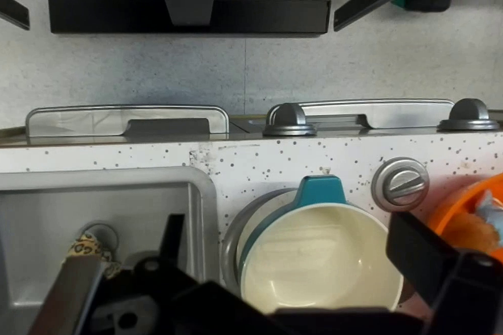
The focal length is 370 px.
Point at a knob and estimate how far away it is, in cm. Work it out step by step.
Location: (401, 179)
Endpoints: (372, 184), (428, 184)
Apparent size = 428 − 372 = 56 px
Real size ≈ 4.9 cm
Depth = focal length × real size / apparent size = 370 × 4.9 / 56 = 32.4 cm
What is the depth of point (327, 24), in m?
0.866
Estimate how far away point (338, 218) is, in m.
0.298
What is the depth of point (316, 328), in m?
0.088
